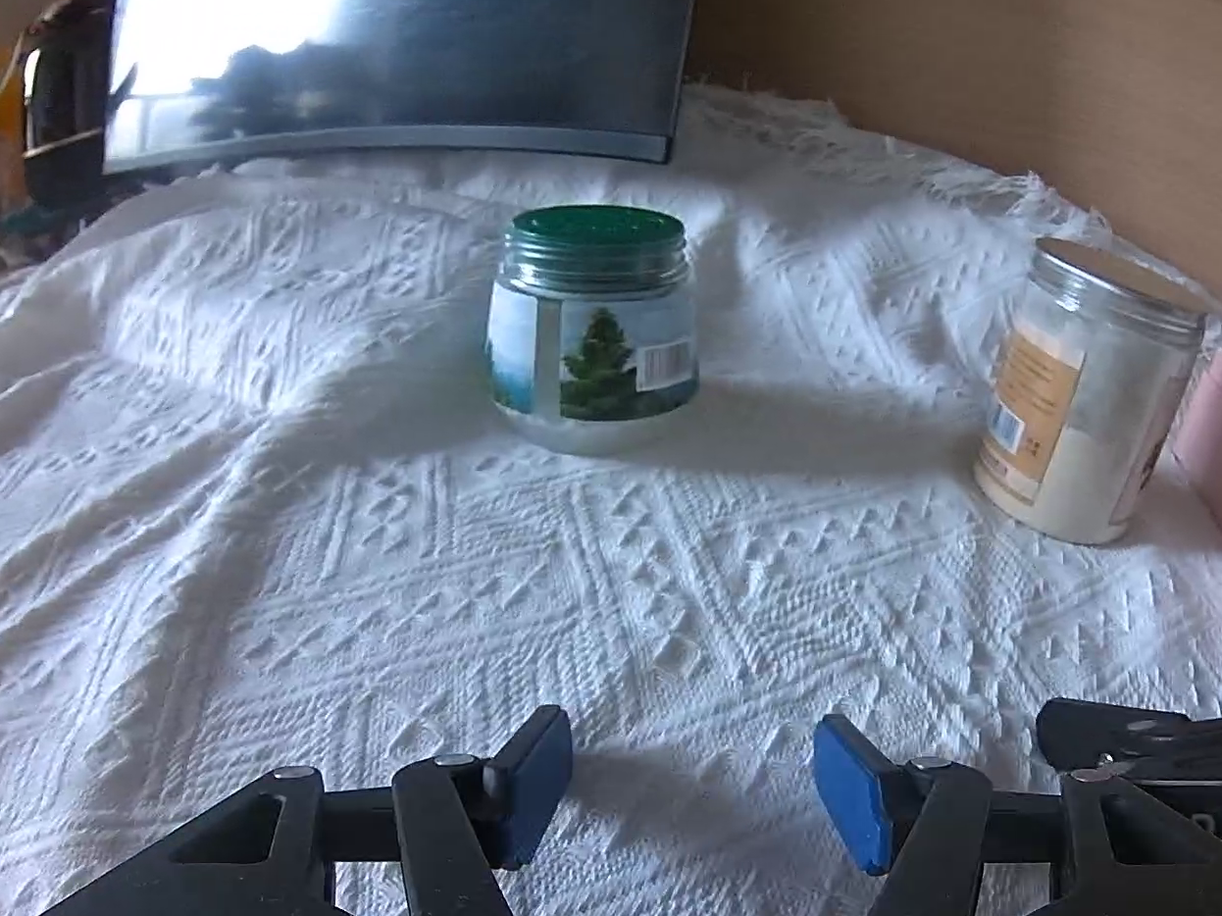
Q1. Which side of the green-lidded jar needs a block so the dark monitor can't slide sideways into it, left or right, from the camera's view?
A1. Left.

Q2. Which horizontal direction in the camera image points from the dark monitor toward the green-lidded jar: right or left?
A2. Right.

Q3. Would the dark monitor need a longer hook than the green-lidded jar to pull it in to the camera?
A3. Yes.

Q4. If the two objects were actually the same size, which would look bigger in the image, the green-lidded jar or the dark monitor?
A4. The green-lidded jar.

